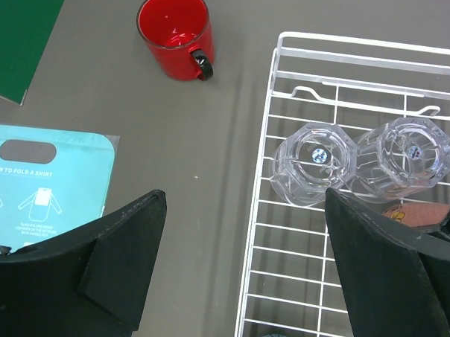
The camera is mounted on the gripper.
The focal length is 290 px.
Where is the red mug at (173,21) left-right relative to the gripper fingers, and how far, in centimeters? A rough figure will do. 10cm to the left to line up with the red mug at (173,21).
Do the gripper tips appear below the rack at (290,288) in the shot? No.
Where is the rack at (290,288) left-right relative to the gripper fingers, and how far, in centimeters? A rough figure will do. 6cm to the right to line up with the rack at (290,288).
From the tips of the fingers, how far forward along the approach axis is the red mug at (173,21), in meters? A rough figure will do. Close to 0.32m.
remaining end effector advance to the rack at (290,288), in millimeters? About 25mm.
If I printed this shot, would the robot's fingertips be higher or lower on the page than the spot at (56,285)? In the shot, the robot's fingertips appear higher than the spot at (56,285).
